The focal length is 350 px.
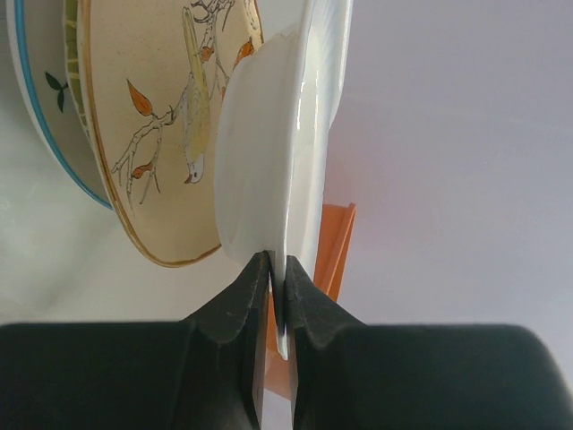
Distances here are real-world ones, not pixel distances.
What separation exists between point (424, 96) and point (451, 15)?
9.8 cm

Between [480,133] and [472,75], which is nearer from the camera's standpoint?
[472,75]

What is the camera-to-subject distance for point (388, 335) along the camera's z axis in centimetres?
3.3

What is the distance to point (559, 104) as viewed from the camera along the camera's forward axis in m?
0.387

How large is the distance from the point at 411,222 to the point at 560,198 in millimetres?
221

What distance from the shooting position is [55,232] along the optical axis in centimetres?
23.5

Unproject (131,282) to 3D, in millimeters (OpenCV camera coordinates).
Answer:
(-141, 61, 332)

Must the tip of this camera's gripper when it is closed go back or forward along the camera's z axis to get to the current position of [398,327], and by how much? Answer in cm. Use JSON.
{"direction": "back", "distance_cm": 11.6}

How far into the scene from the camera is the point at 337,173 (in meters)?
0.609

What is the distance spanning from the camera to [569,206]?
1.595 feet

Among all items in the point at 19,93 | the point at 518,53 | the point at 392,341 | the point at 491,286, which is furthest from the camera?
the point at 491,286

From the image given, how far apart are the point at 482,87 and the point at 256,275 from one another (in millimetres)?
414

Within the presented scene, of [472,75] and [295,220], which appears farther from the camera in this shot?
[472,75]

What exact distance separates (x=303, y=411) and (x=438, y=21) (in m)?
0.419

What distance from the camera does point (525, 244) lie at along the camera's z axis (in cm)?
57.6

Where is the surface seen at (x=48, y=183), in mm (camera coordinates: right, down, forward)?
(-146, -22, 220)

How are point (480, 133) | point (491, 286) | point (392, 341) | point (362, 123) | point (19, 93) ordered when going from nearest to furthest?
point (392, 341), point (19, 93), point (480, 133), point (362, 123), point (491, 286)

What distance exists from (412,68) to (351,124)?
12.0 cm

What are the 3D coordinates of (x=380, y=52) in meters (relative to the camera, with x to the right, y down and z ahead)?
(0.120, -0.198, 0.416)

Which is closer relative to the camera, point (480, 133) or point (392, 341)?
point (392, 341)

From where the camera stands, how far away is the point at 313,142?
21.5 cm

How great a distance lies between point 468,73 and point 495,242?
0.328 meters

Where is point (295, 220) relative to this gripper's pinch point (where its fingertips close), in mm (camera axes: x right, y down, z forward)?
(11, -17, 54)

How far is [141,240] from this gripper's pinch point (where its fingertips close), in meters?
0.072

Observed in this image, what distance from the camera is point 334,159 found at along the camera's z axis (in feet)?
1.930

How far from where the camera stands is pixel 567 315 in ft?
2.265

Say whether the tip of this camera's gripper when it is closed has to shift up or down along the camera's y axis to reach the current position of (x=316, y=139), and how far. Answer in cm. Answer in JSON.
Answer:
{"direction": "up", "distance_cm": 6.7}
